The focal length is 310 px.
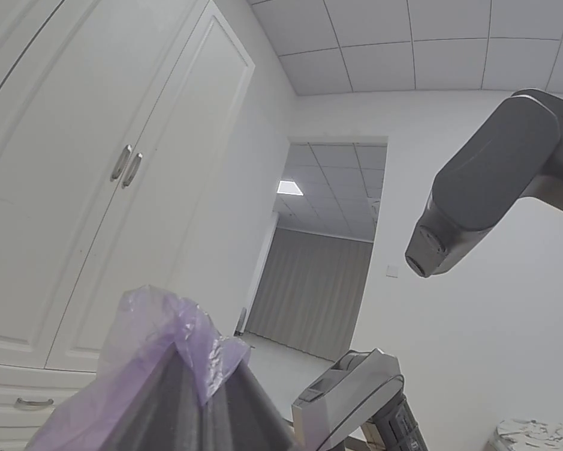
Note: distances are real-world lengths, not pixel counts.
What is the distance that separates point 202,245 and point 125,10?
157.7cm

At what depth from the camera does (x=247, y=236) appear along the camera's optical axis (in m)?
2.615

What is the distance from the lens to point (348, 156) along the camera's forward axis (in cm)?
415.5

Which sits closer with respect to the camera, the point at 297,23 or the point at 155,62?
the point at 155,62

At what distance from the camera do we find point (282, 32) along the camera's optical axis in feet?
7.797

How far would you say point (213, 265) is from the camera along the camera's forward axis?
222.6cm

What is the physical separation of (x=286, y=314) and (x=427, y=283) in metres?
3.603

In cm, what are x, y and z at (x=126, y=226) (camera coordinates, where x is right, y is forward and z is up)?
(-43.7, 81.6, -1.1)

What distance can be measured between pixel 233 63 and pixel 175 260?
0.817m

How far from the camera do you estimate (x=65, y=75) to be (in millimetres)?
552

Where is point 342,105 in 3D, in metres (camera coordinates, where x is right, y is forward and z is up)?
(0.637, 2.970, 1.146)

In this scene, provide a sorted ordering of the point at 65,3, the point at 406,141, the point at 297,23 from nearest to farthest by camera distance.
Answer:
1. the point at 65,3
2. the point at 297,23
3. the point at 406,141

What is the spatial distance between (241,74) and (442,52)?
1.910 metres

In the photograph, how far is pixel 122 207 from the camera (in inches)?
31.10

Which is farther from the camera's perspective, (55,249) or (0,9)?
(55,249)

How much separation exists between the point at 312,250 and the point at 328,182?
5.529 feet

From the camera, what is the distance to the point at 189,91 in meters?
0.958

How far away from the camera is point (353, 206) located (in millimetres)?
5706

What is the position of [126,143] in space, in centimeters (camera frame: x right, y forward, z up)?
(-42.2, 76.5, 22.5)

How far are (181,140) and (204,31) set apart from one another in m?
0.428

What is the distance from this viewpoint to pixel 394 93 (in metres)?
2.794

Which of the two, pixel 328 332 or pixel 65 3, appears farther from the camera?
pixel 328 332

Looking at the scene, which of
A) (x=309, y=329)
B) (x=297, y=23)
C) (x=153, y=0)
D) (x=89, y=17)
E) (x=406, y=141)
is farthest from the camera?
(x=309, y=329)
